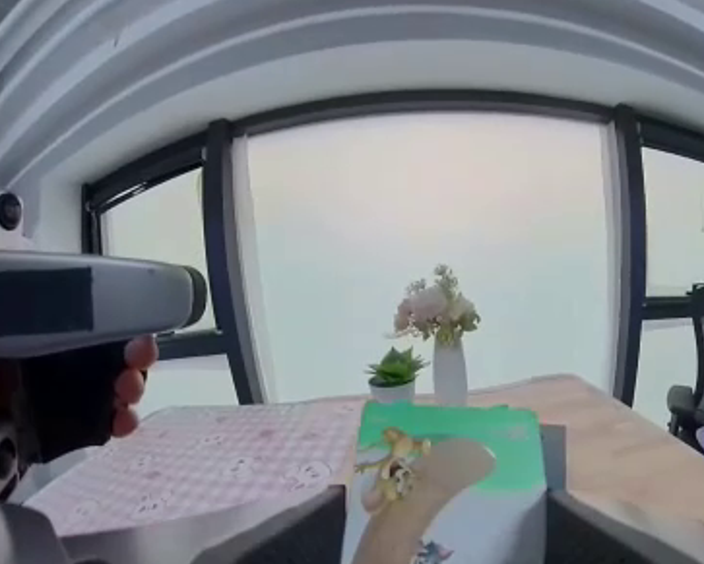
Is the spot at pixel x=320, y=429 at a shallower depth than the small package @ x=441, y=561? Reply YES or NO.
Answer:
NO.
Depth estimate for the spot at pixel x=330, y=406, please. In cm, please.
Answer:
Its depth is about 77.8 cm.
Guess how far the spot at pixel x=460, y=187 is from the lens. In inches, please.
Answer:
About 44.3 in from the camera.
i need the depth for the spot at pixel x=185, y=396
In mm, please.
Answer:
Roughly 1393 mm.
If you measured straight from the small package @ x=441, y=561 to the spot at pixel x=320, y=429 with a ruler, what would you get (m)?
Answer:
Somewhere around 0.644 m.
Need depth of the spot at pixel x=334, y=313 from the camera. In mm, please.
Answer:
Maybe 1245 mm.
